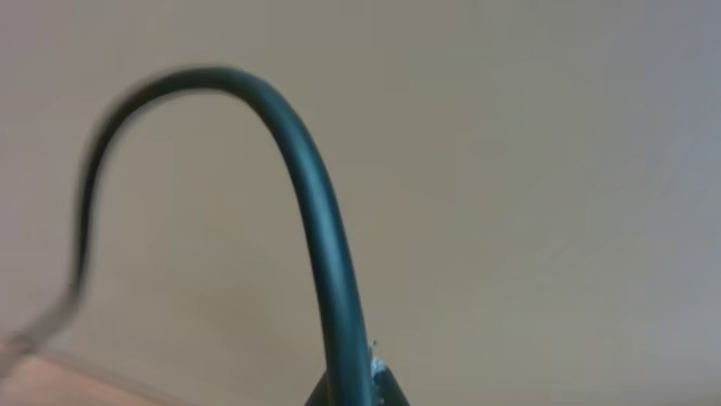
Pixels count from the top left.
how far is the surface at <415, 133> from the surface at <240, 9> in real life
[inches] Answer in a sentence.
Answer: It comes to 5.6 inches.
What distance separates the surface at <240, 9> from the camera? [inches] Answer in a sentence.
Answer: That's 11.7 inches.
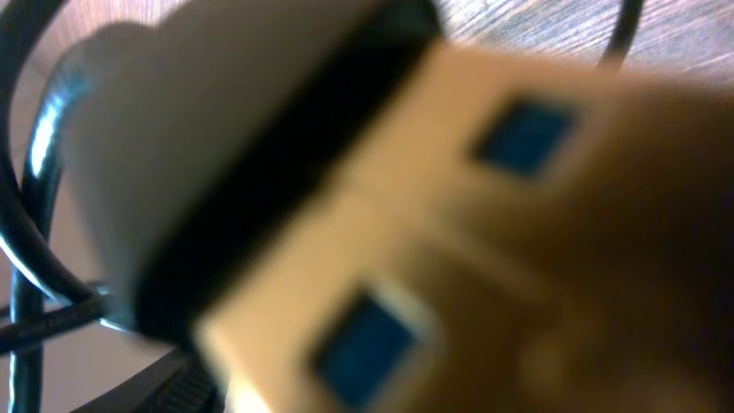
how far is the surface at <662, 64> from the surface at <476, 16> in real life
[inches] Answer in a sentence.
Answer: It comes to 2.8 inches.
What distance separates the surface at <656, 40> from the camera? [inches] Answer in a sentence.
Answer: That's 5.1 inches.
